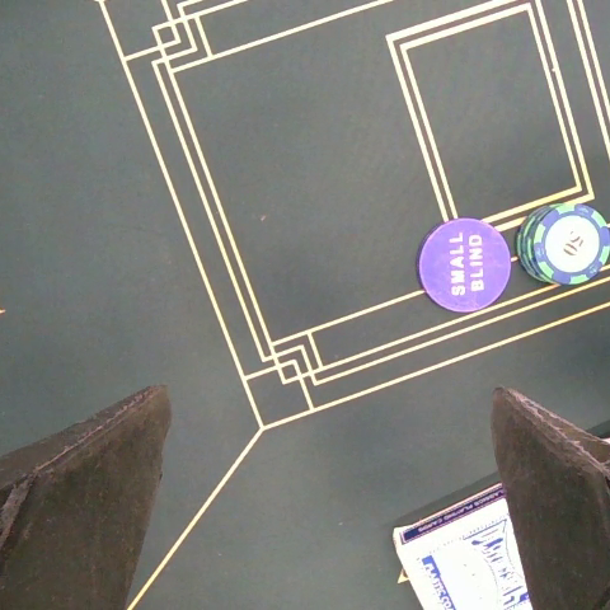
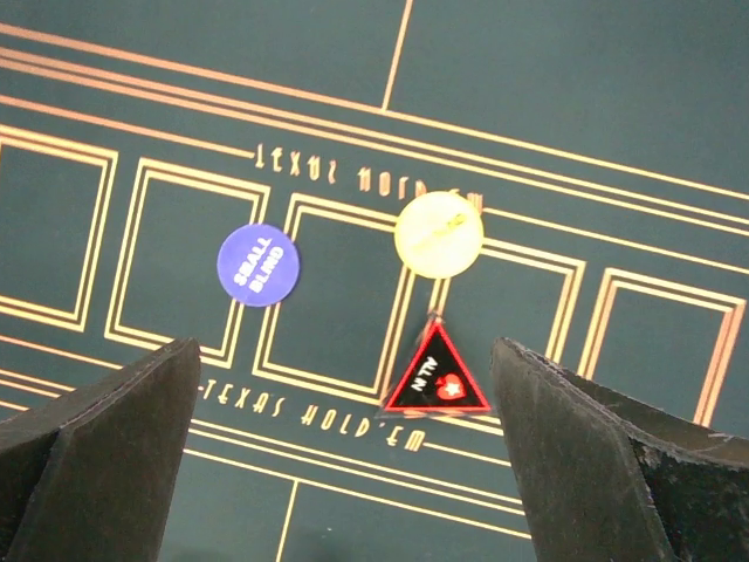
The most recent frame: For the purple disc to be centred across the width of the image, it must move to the right.
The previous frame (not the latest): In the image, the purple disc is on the right.
